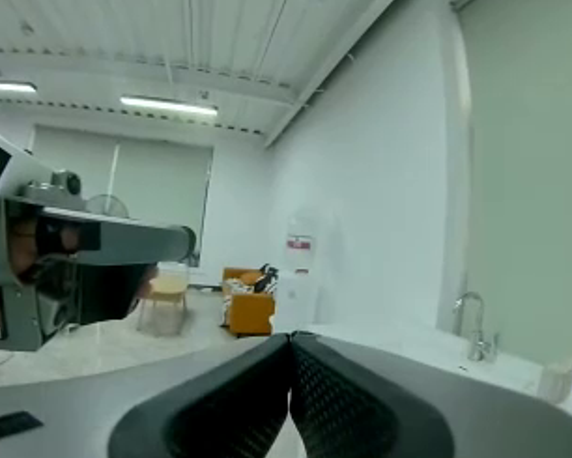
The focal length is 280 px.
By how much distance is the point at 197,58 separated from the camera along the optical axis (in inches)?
112.64

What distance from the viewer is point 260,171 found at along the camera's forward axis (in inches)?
171.45

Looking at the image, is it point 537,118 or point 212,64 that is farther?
point 212,64

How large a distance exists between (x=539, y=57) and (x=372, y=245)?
1350 mm

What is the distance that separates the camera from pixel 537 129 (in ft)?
2.77

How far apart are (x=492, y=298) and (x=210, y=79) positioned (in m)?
3.41

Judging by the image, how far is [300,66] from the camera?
291.5 cm

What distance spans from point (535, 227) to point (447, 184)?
42.5 cm

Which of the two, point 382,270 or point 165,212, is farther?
point 165,212

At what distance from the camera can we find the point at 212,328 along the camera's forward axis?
280.3 centimetres

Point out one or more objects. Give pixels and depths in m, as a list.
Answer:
- faucet [479, 348]: 0.853 m

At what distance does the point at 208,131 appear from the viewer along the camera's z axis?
4.23 m

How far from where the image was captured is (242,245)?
4.35 metres

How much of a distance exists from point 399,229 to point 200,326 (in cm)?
223.3

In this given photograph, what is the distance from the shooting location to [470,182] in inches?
46.78

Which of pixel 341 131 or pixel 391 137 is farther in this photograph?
pixel 341 131

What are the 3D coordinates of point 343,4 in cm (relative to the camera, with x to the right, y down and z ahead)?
(47.3, -185.7, 185.9)

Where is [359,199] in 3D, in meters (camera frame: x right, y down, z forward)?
(0.520, -0.205, 1.919)
